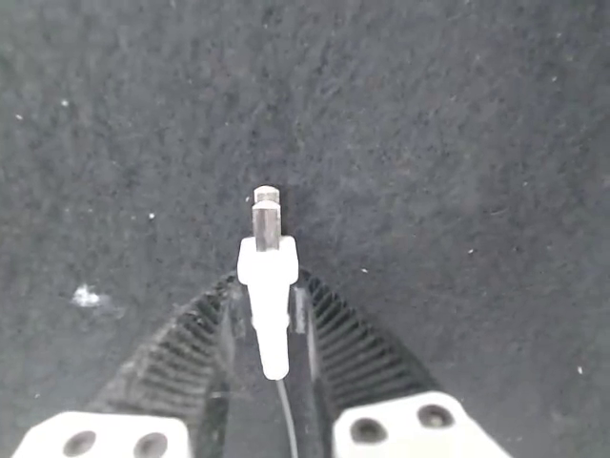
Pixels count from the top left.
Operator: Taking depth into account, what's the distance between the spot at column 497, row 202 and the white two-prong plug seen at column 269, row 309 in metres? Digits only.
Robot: 0.07
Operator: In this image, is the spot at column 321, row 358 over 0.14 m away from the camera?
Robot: No.
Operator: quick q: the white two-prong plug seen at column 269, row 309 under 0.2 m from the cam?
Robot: Yes.
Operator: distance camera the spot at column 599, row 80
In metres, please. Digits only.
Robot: 0.11
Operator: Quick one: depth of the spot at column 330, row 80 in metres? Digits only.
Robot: 0.11
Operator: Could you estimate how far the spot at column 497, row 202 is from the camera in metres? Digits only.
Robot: 0.12
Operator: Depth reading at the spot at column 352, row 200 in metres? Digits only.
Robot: 0.12
